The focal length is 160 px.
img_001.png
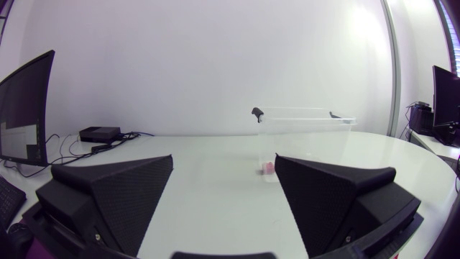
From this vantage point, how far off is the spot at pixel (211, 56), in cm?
73.7
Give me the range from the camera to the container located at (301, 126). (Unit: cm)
33.7
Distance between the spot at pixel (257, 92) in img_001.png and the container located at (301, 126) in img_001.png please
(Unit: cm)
46.8
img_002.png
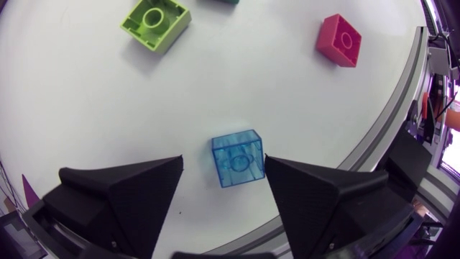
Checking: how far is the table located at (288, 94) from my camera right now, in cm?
11.6
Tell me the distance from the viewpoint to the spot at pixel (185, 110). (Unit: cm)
11.3
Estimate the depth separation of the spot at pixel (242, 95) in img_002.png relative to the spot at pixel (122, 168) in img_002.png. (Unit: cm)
5.6
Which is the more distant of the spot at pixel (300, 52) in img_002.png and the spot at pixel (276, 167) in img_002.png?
spot at pixel (300, 52) in img_002.png
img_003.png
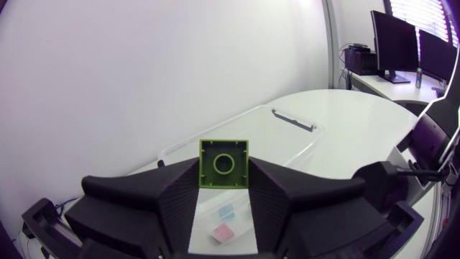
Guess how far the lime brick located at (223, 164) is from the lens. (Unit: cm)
10.5
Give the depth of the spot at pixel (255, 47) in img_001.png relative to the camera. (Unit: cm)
73.6
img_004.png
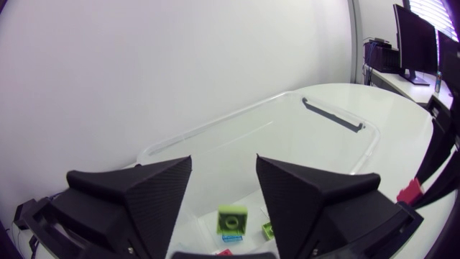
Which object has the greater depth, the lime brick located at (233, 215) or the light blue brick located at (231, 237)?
light blue brick
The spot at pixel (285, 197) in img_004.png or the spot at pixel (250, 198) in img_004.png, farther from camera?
spot at pixel (250, 198) in img_004.png
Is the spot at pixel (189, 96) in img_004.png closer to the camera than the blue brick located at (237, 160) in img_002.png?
no
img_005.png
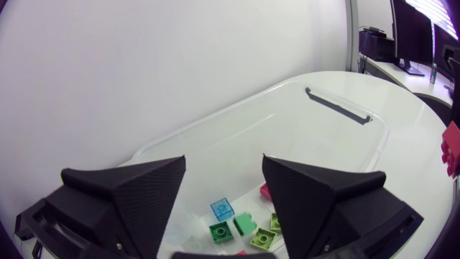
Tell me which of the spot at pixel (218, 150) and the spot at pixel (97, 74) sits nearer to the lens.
spot at pixel (218, 150)
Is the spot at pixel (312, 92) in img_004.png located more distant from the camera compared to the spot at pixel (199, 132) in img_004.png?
yes
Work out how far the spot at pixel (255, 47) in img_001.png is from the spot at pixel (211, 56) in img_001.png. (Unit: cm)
22.2
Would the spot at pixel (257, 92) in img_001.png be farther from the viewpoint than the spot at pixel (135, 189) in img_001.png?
yes
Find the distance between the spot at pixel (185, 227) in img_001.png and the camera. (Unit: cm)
24.8
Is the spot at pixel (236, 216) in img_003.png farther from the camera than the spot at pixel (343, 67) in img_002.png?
yes
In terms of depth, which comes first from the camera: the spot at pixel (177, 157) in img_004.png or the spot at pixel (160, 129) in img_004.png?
spot at pixel (177, 157) in img_004.png
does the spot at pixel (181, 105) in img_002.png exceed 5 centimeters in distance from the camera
yes
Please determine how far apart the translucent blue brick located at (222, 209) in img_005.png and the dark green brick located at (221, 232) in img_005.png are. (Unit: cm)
4.1
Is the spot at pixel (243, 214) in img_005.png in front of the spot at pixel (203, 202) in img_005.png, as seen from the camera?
yes
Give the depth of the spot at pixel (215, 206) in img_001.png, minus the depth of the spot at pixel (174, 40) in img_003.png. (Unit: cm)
-19.3
